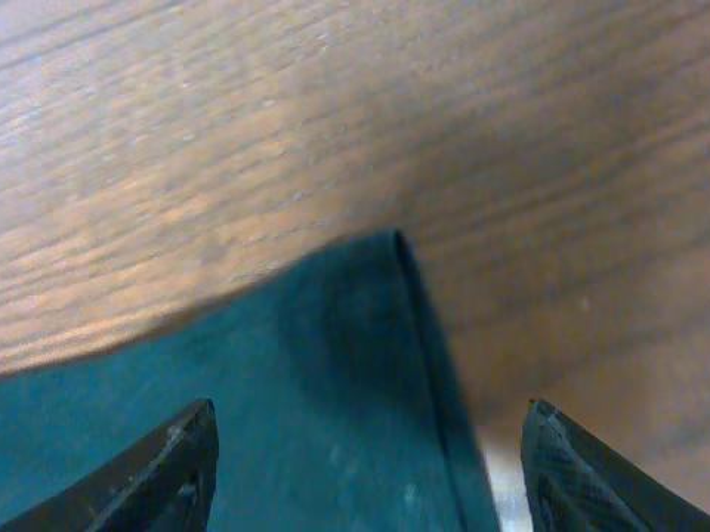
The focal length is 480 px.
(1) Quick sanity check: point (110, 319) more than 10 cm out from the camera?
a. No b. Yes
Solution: b
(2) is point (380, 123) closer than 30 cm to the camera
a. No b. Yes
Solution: b
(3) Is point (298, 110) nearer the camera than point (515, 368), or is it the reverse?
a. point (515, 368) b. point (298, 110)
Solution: a
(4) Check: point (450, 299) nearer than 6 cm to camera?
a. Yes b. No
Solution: b
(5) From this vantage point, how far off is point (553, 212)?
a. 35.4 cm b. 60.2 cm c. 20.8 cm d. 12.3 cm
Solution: d
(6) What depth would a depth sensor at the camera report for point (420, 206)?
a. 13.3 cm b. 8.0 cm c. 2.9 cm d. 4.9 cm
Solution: a
